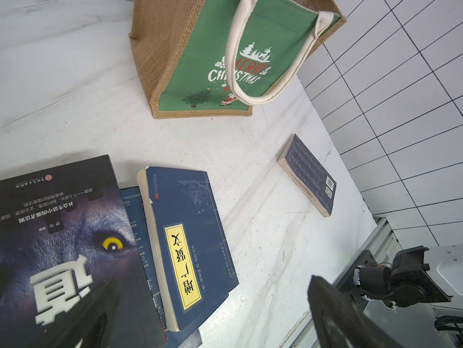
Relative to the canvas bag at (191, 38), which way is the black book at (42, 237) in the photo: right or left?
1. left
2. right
1.
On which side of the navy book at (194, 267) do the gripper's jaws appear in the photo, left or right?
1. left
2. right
2.
